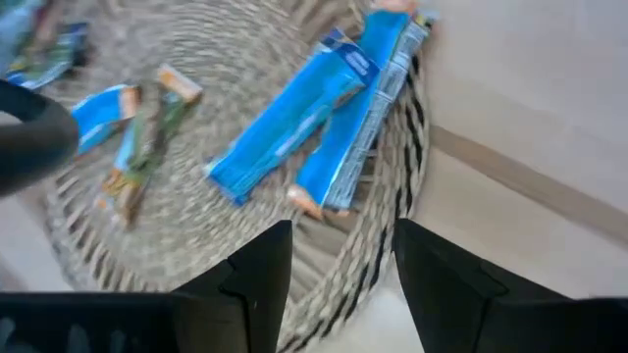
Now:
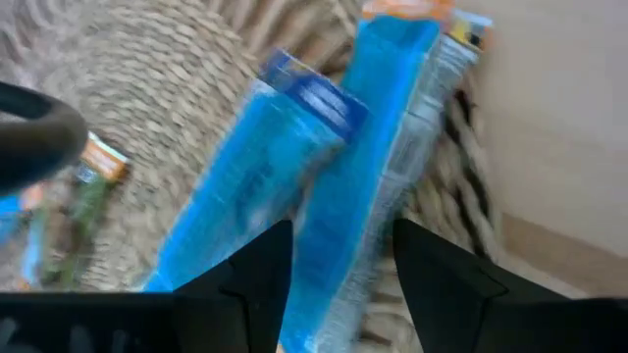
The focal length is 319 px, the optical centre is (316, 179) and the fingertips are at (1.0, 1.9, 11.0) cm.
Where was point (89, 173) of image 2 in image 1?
[173, 96]
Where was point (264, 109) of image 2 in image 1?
[322, 60]
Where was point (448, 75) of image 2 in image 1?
[412, 41]
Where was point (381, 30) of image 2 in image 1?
[379, 17]
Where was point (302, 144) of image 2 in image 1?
[342, 81]
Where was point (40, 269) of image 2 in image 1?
[132, 159]
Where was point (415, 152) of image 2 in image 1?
[393, 82]
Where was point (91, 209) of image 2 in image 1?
[172, 121]
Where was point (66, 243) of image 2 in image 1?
[154, 142]
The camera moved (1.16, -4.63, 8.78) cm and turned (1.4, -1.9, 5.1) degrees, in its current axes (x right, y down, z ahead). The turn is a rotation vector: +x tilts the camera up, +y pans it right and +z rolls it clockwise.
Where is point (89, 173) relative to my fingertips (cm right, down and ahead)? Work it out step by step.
Match in image 1: (173, 96)
Lens distortion: small
Without the rotation = (173, 96) rotated by (-1.4, 1.9, -5.1) degrees = (180, 118)
Parallax in x = 180 − 89 = 91 px
Pixels from centre = 180 − 316 = -136 px
Depth = (focal length × move right − pixels from centre × move ahead) / parallax = (319 × 1.16 − (-136) × 8.78) / 91 = (370.04 − (-1194.08)) / 91 = 1564.12 / 91 = 17.2 cm
Right of the camera ≈ -12.4 cm
Down from the camera ≈ -0.4 cm
Offset = (right, down, depth) − fingertips = (-12.4, -0.4, 17.2) − (1.0, 1.9, 11.0) = (-13.4, -2.3, 6.2) cm
If I closed now, would that point be between the fingertips? no
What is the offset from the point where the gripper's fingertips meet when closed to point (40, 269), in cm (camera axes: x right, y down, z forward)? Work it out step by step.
Match in image 1: (132, 159)
Lens distortion: small
Without the rotation = (132, 159) rotated by (-1.4, 1.9, -5.1) degrees = (145, 183)
Parallax in x = 145 − 40 = 105 px
Pixels from centre = 145 − 316 = -171 px
Depth = (focal length × move right − pixels from centre × move ahead) / parallax = (319 × 1.16 − (-171) × 8.78) / 105 = (370.04 − (-1501.38)) / 105 = 1871.42 / 105 = 17.8 cm
Right of the camera ≈ -15.6 cm
Down from the camera ≈ 5.1 cm
Offset = (right, down, depth) − fingertips = (-15.6, 5.1, 17.8) − (1.0, 1.9, 11.0) = (-16.6, 3.2, 6.8) cm
If I closed now, would that point be between the fingertips? no
